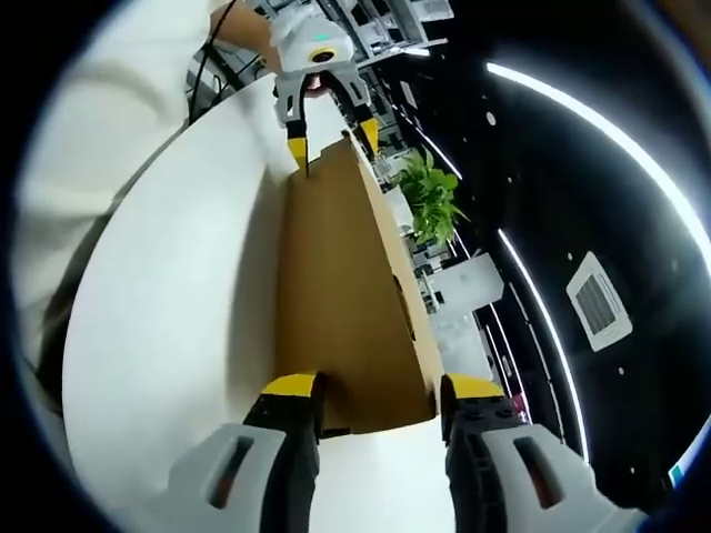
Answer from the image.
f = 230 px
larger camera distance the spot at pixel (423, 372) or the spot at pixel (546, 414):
The spot at pixel (546, 414)
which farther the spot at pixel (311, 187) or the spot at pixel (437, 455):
The spot at pixel (437, 455)
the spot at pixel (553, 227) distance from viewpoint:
2.4 metres
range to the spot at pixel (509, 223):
3.6 metres
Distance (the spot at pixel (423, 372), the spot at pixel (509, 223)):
4.4 metres
